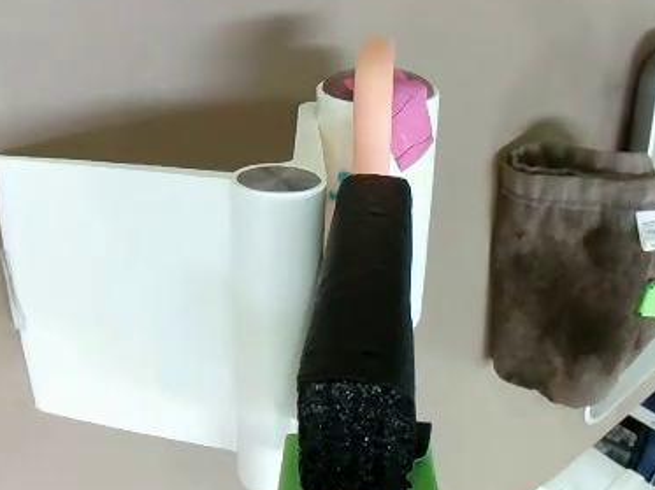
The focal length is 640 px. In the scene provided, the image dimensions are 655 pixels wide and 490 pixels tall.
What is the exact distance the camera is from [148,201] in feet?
0.604

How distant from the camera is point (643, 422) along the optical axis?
190.3cm

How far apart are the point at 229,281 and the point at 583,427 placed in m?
0.578

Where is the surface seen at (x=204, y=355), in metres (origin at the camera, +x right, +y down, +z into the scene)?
(-0.039, 0.035, 0.199)

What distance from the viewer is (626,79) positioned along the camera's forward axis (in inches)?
16.83

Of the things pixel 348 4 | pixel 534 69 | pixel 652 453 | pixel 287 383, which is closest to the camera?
pixel 287 383

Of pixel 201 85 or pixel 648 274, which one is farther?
pixel 648 274

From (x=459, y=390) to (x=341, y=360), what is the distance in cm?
34.8

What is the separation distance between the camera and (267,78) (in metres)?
0.245

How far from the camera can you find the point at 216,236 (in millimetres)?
183

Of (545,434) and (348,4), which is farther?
(545,434)

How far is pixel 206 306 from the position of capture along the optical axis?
19.2 centimetres

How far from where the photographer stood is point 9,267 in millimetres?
202

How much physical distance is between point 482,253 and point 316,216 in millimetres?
238

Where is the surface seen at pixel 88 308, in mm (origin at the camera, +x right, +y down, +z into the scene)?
(-80, 21, 202)

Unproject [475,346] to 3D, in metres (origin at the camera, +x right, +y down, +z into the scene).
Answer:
(0.099, 0.068, 0.417)

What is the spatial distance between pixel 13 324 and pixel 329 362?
0.159 m

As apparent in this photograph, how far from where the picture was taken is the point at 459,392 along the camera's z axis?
1.410 ft

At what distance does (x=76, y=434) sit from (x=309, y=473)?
0.179m

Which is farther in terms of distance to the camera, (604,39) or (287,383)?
(604,39)

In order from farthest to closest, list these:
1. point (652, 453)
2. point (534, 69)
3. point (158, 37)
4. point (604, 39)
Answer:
1. point (652, 453)
2. point (604, 39)
3. point (534, 69)
4. point (158, 37)

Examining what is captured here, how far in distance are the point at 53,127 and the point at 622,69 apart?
387mm

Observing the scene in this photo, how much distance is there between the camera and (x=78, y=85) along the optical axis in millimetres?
199
